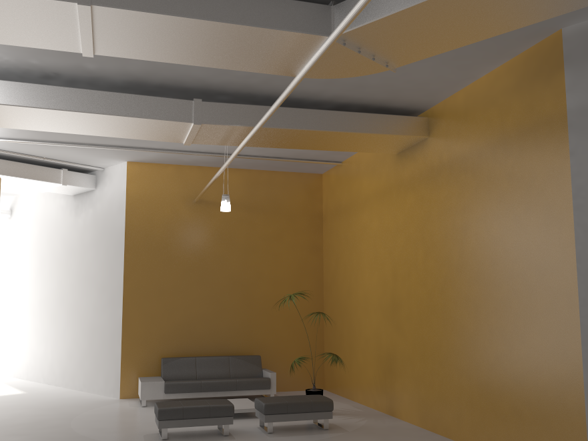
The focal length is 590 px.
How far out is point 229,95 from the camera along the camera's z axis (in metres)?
7.88

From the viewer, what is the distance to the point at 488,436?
6.90 meters

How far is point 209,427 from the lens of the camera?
8.35 m

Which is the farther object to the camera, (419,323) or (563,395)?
(419,323)

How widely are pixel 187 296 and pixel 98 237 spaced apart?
2.27 metres

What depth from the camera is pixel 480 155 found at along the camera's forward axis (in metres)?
7.30

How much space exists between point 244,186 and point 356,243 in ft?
9.06

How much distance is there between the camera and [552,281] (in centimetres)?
602

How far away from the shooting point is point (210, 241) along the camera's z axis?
1175 cm

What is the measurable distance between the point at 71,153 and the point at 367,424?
7038 millimetres

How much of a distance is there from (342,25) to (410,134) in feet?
13.9

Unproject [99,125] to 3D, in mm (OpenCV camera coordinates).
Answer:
(-2490, -1223, 7570)

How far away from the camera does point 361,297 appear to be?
1049 centimetres

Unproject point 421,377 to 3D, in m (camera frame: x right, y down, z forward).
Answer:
(1.81, 2.23, 8.40)

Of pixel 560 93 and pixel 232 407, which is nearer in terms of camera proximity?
pixel 560 93

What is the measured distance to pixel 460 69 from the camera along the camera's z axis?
7.10m

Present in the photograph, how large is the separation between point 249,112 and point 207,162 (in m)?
4.04

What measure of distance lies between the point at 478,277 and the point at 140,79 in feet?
15.8

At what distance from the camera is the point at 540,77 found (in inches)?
249

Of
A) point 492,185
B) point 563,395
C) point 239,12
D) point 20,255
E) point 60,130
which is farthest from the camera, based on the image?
point 20,255

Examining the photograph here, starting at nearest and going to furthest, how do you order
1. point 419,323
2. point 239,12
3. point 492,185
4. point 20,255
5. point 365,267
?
point 239,12 → point 492,185 → point 419,323 → point 365,267 → point 20,255

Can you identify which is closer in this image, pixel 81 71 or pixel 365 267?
pixel 81 71

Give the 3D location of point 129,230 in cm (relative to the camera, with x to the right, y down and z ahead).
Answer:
(-315, 19, 1131)
